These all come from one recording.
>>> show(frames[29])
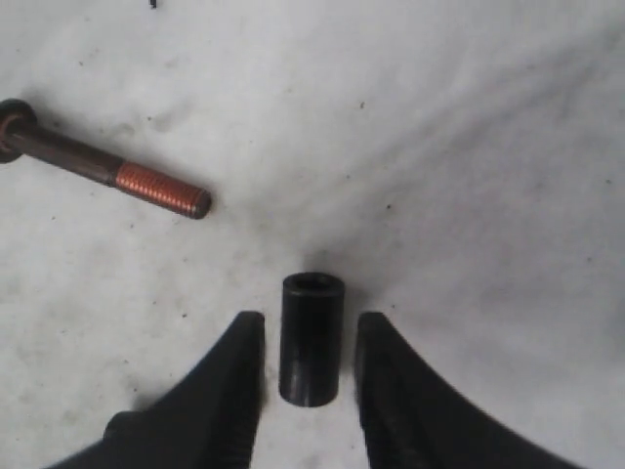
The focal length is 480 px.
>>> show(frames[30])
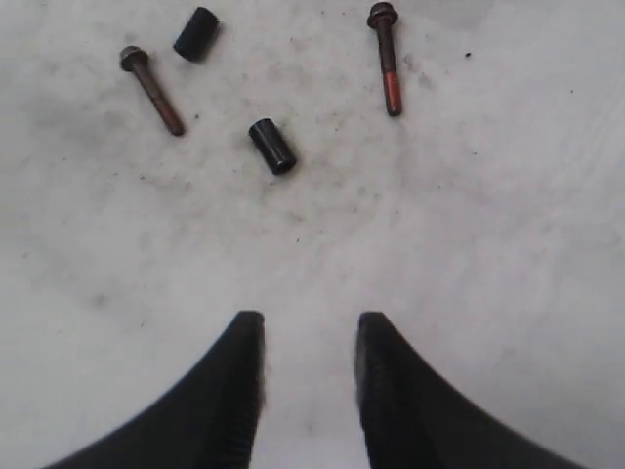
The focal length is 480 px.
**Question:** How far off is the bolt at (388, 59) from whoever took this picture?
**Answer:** 309 mm

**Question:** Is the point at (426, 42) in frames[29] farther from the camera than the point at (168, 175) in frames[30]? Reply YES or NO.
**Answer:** NO

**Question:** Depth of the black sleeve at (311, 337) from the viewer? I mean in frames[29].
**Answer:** 135 mm

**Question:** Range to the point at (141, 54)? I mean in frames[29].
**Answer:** 146 mm

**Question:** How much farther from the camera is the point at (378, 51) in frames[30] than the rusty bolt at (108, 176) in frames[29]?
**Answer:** 173 mm

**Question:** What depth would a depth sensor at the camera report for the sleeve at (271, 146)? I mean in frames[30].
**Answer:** 302 mm

